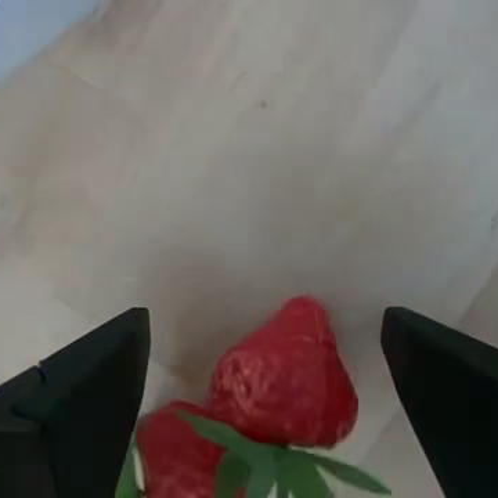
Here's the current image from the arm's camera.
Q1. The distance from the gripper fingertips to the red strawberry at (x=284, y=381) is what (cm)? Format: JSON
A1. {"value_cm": 1.5}

